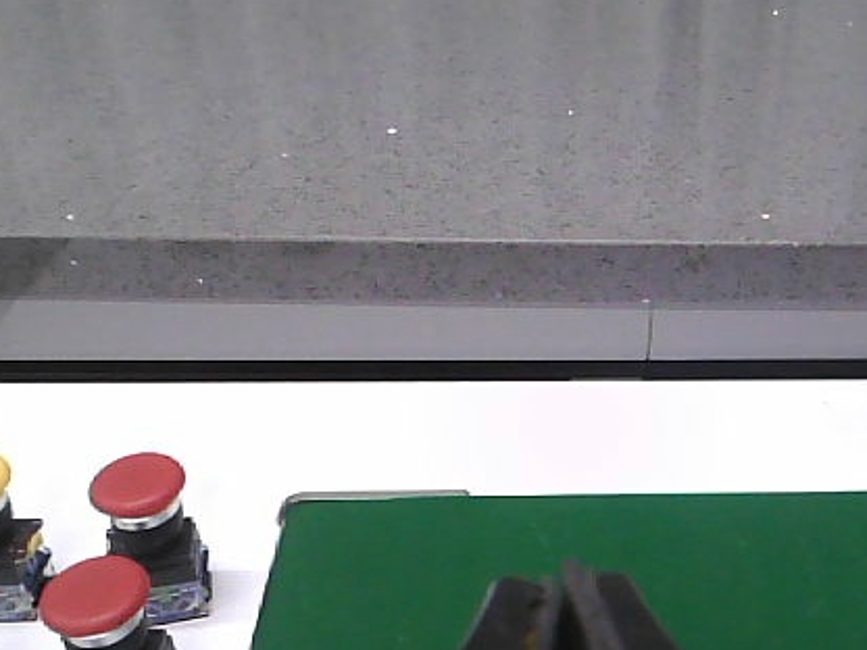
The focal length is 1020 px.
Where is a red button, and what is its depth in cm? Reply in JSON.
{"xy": [138, 486], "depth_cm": 43.0}
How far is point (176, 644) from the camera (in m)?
0.459
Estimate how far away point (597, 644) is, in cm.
9.3
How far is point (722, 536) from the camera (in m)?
0.423
